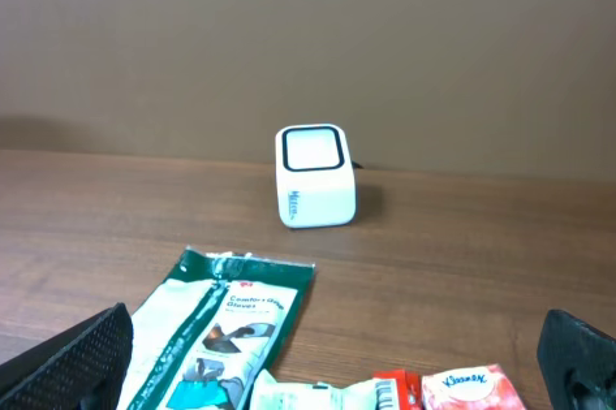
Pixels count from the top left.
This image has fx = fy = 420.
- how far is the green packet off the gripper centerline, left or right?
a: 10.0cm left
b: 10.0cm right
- a
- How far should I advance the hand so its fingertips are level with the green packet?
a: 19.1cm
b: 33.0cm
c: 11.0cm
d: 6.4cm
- a
